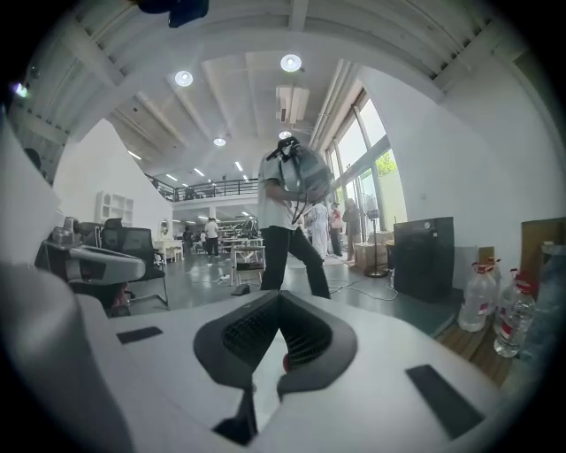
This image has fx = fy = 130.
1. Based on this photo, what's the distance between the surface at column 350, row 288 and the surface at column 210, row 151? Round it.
25 ft
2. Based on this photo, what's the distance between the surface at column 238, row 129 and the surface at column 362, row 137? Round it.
17 ft
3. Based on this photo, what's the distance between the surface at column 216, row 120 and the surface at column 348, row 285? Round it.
23 ft
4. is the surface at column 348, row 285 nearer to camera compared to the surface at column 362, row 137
yes
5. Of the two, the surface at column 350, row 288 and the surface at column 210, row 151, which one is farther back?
The surface at column 210, row 151 is further.
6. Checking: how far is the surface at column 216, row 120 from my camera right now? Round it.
It's about 15 ft away.
